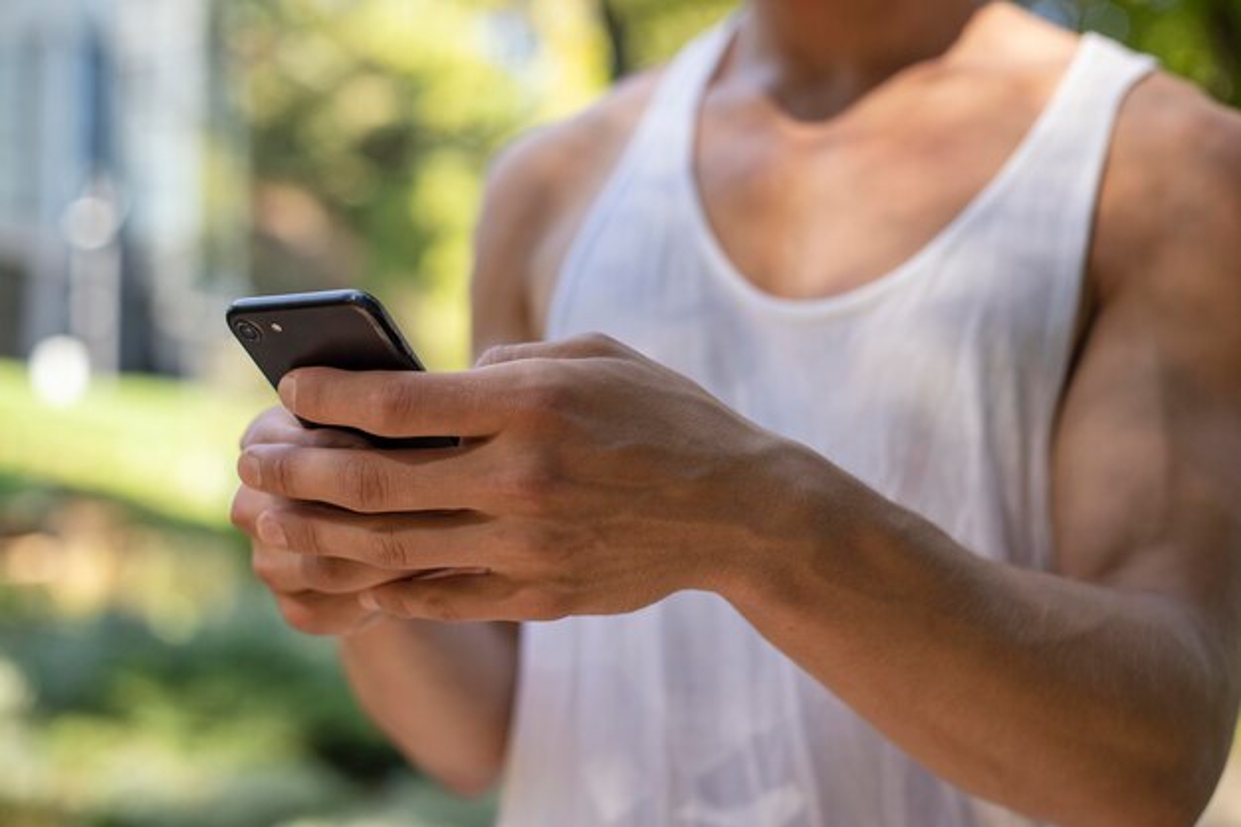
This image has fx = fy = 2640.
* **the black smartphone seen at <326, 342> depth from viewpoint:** 81.5 centimeters
